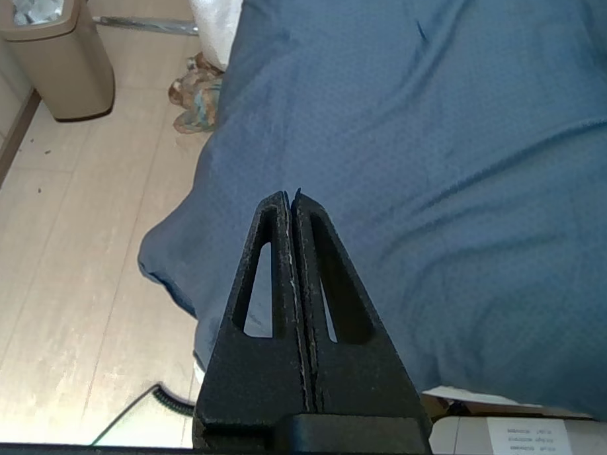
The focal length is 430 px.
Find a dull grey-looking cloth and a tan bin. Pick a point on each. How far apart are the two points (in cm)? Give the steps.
Dull grey-looking cloth: at (451, 102), depth ≈ 41.0 cm
Tan bin: at (57, 47), depth ≈ 111.8 cm
Offset in the image plane ≈ 77.8 cm
Depth offset = 111.8 - 41.0 = 70.8 cm
Straight-line distance = sqrt(offset in the image plane^2 + depth offset^2) = sqrt(77.8^2 + 70.8^2) = 105.2 cm
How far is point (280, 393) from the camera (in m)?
0.074
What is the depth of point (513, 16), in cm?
46.7
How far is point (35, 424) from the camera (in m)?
0.998
